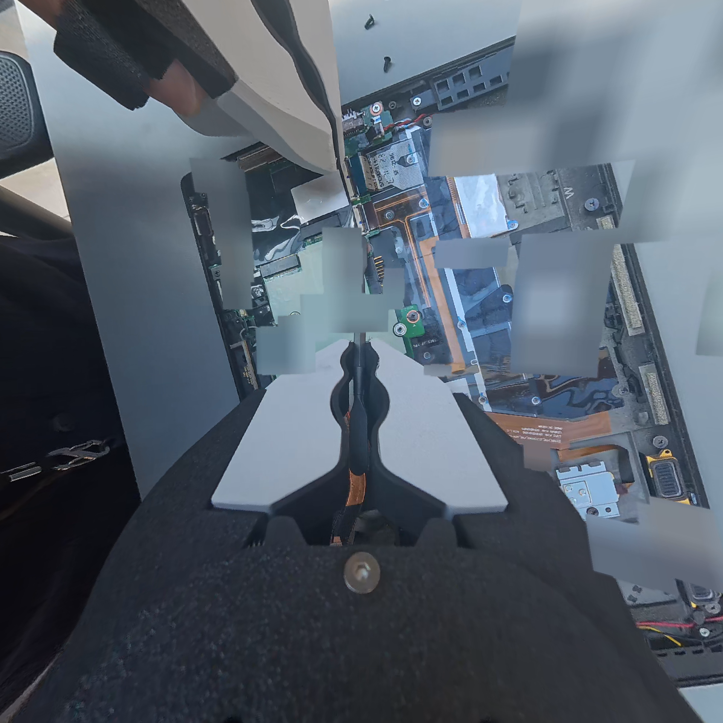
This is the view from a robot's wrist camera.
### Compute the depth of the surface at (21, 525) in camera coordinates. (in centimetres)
16.1

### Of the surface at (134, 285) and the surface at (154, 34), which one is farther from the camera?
surface at (134, 285)

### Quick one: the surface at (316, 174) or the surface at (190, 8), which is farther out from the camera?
surface at (316, 174)

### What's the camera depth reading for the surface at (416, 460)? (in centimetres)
7.3

